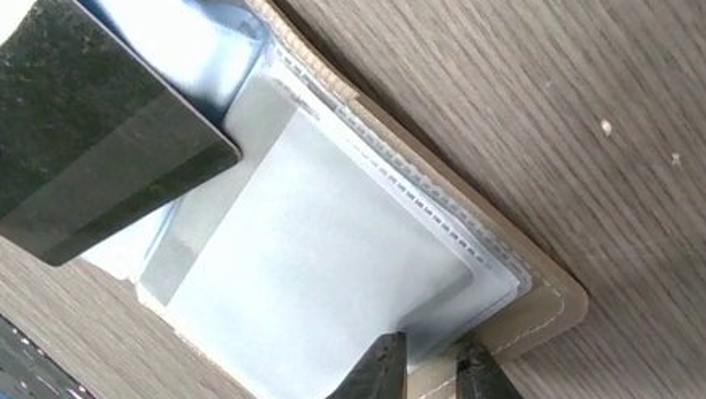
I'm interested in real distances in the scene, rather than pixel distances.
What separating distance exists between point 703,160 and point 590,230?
0.077ft

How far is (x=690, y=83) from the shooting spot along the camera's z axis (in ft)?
0.312

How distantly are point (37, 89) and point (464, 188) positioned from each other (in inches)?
3.36

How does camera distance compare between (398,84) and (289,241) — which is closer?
(398,84)

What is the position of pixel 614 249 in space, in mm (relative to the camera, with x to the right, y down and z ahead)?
(45, 9, 116)

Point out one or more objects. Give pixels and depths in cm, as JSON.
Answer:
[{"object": "open holder", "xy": [299, 244], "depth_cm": 14.5}]

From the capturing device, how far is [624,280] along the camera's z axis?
11.9 centimetres

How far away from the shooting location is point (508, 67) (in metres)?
0.108

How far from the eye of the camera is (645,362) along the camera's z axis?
12.6 cm

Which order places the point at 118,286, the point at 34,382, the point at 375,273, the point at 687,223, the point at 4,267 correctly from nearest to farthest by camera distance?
the point at 687,223, the point at 375,273, the point at 118,286, the point at 4,267, the point at 34,382

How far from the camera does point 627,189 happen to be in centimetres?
10.9

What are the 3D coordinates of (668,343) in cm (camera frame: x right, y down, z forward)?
(5.8, 2.6, 12.1)

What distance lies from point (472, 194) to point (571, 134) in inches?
0.84

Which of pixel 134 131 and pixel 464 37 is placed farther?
pixel 134 131

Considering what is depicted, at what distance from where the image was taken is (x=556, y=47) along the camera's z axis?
103mm

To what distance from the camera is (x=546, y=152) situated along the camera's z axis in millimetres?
113

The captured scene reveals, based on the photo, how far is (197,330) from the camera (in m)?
0.182

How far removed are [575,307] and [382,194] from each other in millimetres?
41
